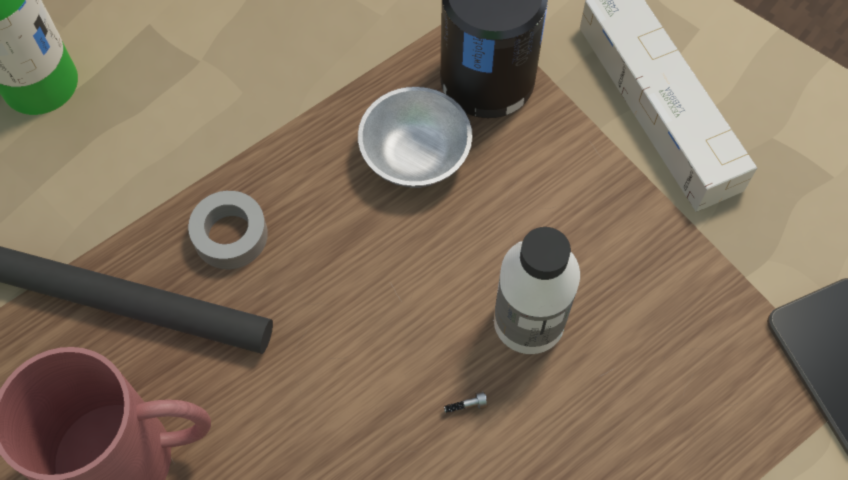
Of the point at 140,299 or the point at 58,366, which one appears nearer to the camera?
the point at 58,366

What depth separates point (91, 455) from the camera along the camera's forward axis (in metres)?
0.728

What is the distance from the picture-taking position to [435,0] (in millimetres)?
890

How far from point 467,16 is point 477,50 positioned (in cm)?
2.5

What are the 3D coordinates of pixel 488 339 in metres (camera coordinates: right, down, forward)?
(0.045, 0.070, 0.766)

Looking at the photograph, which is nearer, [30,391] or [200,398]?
[30,391]

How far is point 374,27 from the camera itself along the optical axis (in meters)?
0.879

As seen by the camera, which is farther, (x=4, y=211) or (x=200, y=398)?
(x=4, y=211)

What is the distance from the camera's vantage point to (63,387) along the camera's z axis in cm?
68.9

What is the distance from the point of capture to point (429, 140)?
2.721ft

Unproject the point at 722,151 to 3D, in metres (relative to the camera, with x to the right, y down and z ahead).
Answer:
(0.215, -0.064, 0.787)

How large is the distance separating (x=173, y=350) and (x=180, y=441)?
81mm

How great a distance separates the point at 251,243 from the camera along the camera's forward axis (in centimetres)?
77.7

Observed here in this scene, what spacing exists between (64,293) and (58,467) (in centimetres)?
11.9

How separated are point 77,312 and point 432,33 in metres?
0.348

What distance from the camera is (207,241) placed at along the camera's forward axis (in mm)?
777

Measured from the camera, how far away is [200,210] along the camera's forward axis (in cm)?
78.8
